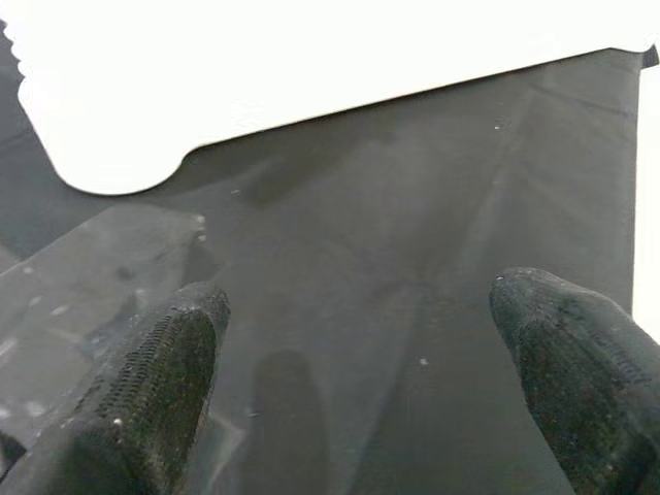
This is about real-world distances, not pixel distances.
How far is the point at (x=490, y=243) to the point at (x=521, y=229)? roughly 2.5cm
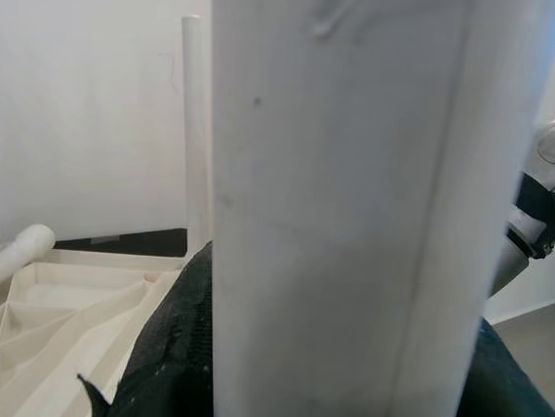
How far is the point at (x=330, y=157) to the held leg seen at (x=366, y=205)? roughly 0.8cm
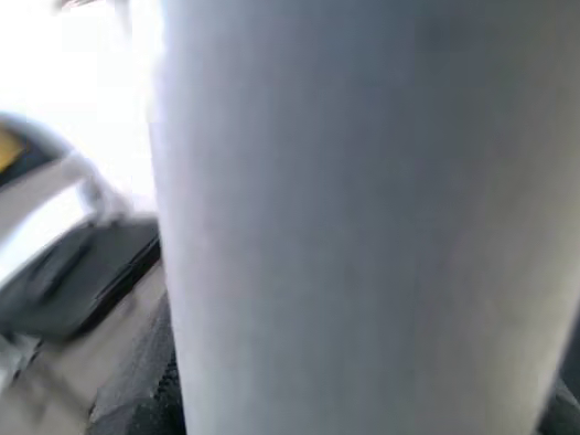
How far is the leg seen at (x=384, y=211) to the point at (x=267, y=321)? roughly 2.0cm
